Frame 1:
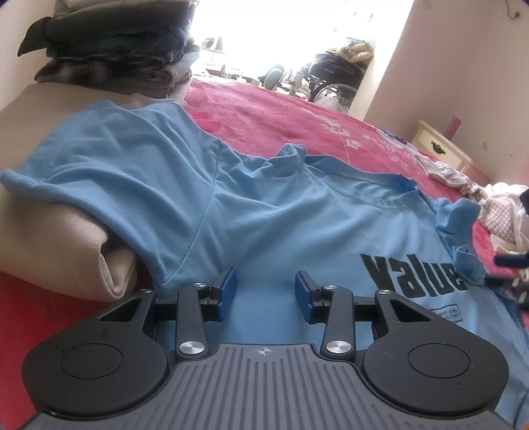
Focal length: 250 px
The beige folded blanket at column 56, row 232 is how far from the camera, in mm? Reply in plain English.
Approximately 76 mm.

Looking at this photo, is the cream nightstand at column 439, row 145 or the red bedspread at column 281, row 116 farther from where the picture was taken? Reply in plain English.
I'd go with the cream nightstand.

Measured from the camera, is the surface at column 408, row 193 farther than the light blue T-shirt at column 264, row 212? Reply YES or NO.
YES

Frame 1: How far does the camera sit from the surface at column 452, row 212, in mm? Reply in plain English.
266 mm, roughly.

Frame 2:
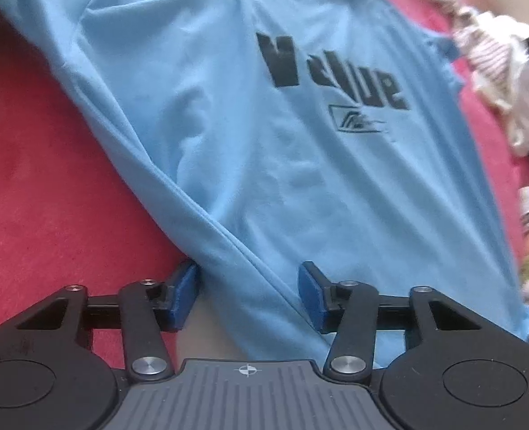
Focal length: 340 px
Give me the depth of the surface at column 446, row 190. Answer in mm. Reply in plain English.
Its depth is about 269 mm.

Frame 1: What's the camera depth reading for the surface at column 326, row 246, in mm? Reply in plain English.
Maybe 196 mm.

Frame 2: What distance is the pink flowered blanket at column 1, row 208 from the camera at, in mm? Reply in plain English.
I'd estimate 112 mm.

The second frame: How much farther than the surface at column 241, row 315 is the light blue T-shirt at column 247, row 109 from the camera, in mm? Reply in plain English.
About 44 mm.

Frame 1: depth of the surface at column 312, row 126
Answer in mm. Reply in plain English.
Maybe 447 mm.

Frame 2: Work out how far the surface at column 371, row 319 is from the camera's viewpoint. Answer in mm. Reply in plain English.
Close to 83 mm.

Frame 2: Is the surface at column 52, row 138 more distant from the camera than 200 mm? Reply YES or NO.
NO

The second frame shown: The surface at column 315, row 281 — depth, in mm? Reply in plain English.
Roughly 115 mm from the viewpoint.

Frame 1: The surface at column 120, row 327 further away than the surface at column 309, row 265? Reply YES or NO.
NO

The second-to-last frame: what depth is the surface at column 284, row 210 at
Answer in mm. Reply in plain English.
I'd estimate 211 mm.

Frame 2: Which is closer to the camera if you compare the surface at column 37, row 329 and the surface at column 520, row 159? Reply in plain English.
That would be the surface at column 37, row 329.

